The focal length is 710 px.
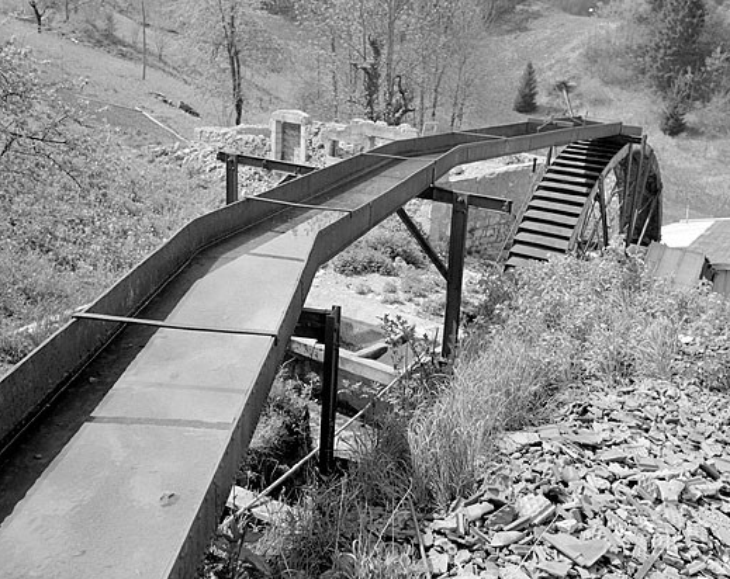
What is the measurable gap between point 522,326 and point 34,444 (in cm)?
412

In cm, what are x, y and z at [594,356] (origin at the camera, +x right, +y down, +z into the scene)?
(169, 49, 515)

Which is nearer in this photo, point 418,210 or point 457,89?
point 418,210

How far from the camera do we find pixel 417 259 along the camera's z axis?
43.9ft

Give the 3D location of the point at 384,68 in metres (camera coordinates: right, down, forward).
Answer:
(0.75, -8.28, 26.50)

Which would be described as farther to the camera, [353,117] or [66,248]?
[353,117]

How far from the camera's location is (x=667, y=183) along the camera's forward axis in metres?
32.7

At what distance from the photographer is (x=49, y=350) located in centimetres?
251

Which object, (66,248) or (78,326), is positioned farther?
(66,248)

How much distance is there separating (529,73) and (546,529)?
42871 millimetres

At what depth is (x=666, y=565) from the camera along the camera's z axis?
3.03m

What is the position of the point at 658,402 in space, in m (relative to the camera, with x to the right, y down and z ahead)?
(1.92, 0.74, 4.52)

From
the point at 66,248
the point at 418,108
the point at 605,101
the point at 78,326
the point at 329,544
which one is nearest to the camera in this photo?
the point at 78,326

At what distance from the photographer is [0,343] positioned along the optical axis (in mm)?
7070

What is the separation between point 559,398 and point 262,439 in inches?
102

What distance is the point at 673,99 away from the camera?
130 ft

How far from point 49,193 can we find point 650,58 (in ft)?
133

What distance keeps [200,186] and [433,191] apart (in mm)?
9333

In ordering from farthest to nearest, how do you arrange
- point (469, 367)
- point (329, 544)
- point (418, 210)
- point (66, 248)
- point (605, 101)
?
1. point (605, 101)
2. point (418, 210)
3. point (66, 248)
4. point (469, 367)
5. point (329, 544)

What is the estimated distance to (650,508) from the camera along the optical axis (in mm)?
3401

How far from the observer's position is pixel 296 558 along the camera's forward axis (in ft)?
10.2

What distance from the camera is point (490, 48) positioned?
1323 inches

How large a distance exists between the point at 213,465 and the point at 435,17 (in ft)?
92.7
